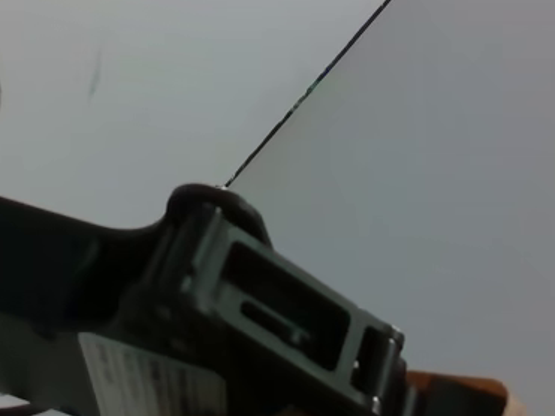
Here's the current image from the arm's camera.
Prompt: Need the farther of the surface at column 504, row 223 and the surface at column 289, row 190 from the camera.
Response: The surface at column 289, row 190

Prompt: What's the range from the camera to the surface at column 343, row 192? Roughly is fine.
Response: 73 cm

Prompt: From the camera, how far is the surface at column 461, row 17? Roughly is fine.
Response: 80 cm

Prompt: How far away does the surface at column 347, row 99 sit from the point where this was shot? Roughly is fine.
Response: 80 cm

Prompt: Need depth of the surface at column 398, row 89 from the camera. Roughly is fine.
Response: 78 cm

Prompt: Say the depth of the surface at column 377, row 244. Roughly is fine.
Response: 68 cm

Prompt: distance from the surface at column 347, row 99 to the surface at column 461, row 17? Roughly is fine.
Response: 12 cm

